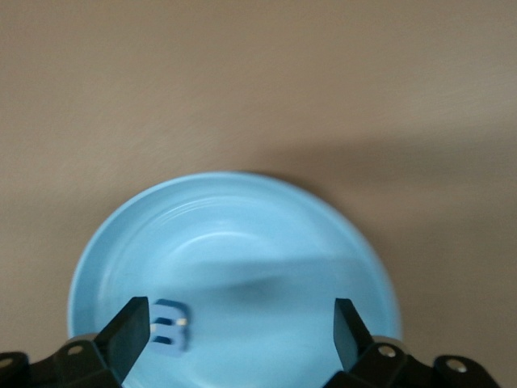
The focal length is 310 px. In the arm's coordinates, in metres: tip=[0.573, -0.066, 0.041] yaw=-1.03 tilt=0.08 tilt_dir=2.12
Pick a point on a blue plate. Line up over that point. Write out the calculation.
Blue plate: pixel (241, 255)
Going straight down, the gripper lands at: (250, 287)
Gap right in the picture ≈ -0.005 m
Gap up in the picture ≈ 0.022 m
Picture right, in the arm's axes = (cos(yaw), sin(yaw)) = (cos(-1.03), sin(-1.03)) = (0.515, -0.857)
Picture up, in the arm's axes = (-sin(yaw), cos(yaw)) = (0.857, 0.515)
Move = gap right × picture right + gap up × picture up = -0.005 × (0.515, -0.857) + 0.022 × (0.857, 0.515) = (0.016, 0.016) m
New position = tip + move = (0.573, -0.066) + (0.016, 0.016) = (0.589, -0.050) m
Length of the move = √(0.016² + 0.016²) = 0.023 m
Lined up to begin with (within 0.02 m)? 0.023 ≥ 0.02, so no
